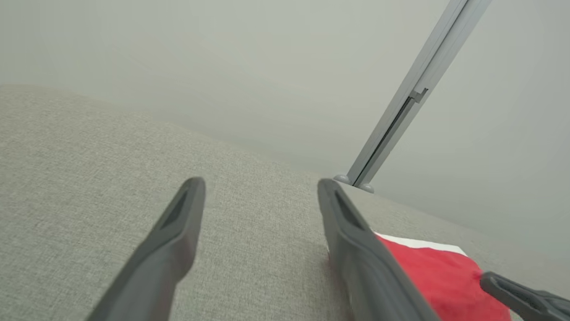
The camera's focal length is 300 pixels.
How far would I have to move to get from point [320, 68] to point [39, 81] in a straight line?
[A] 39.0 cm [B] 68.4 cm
[B] 68.4 cm
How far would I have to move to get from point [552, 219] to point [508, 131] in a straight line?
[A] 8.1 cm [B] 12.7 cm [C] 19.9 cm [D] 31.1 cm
[D] 31.1 cm
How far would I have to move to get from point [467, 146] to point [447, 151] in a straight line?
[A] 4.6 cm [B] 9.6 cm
[A] 4.6 cm
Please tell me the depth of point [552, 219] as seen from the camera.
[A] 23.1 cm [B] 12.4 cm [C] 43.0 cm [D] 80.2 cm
[D] 80.2 cm
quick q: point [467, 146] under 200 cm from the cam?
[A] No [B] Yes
[B] Yes
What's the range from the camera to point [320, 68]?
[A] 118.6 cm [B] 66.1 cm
[B] 66.1 cm
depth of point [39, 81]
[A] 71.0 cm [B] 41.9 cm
[A] 71.0 cm
